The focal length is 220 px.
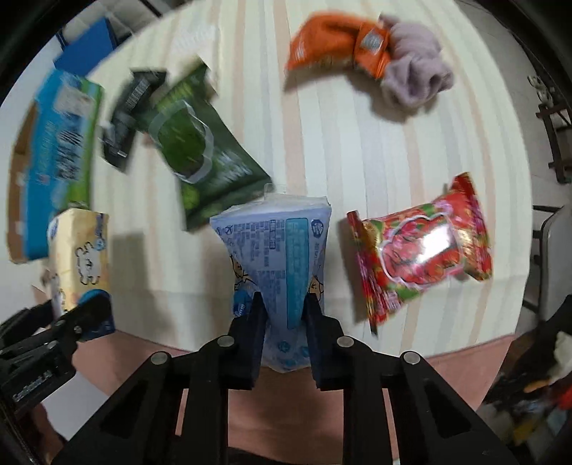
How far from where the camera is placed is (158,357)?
0.210 ft

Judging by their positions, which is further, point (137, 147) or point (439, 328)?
point (137, 147)

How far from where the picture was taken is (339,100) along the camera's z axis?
143 mm

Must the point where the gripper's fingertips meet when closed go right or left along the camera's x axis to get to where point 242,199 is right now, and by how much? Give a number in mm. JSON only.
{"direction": "left", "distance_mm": 32}

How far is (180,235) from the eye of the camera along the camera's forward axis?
0.184 meters

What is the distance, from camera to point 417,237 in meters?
0.132

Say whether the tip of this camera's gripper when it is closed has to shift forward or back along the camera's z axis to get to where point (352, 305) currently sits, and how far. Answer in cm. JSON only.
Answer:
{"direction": "forward", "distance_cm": 3.4}

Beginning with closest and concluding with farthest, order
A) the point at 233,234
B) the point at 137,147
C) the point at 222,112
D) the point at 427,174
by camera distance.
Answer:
the point at 233,234, the point at 427,174, the point at 222,112, the point at 137,147

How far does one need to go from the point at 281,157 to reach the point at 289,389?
21.1 centimetres

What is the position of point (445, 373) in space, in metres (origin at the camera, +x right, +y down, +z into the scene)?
(0.166, 0.135, 0.149)

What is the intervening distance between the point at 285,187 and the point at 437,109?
0.491ft

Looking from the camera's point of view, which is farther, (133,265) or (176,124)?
(133,265)

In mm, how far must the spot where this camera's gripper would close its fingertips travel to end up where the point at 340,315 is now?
62

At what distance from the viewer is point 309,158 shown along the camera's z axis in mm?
154

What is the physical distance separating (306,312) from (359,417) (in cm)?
6.2

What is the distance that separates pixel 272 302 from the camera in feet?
0.348

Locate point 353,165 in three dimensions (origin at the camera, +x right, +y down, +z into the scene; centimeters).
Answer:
(5.2, -5.6, 14.9)

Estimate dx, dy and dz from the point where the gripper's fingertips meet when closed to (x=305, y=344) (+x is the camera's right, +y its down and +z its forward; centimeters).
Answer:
(1.1, 1.8, -2.2)

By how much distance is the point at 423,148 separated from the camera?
134mm

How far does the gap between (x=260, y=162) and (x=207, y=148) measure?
1.81 inches

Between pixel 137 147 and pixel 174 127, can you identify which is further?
pixel 137 147

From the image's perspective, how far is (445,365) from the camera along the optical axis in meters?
0.148

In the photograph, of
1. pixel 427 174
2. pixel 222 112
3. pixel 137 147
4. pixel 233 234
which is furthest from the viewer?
pixel 137 147

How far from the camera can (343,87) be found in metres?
0.141

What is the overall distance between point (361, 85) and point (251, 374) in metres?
0.201

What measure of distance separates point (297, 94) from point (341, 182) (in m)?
0.081

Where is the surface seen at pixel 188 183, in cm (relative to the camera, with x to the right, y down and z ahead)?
(-8.0, -5.0, 17.2)
